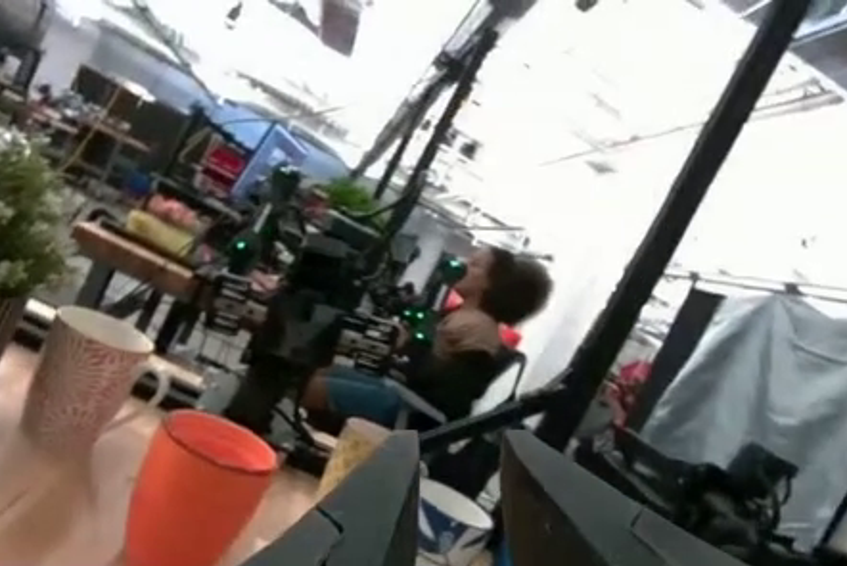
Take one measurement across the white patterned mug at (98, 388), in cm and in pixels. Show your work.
Actual span ≈ 12.0 cm
Edges: (78, 450), (121, 323)
Span in the image = √((121 − 78)² + (450 − 323)²) = 134 px
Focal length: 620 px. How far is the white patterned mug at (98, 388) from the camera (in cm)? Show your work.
Distance = focal length × actual span ÷ span in the image = 620 × 12.0 ÷ 134 = 55.5 cm
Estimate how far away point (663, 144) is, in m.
4.057
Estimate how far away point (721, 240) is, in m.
3.884
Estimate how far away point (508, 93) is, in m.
4.529
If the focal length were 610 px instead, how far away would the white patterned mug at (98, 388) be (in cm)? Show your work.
Distance = focal length × actual span ÷ span in the image = 610 × 12.0 ÷ 134 = 54.6 cm
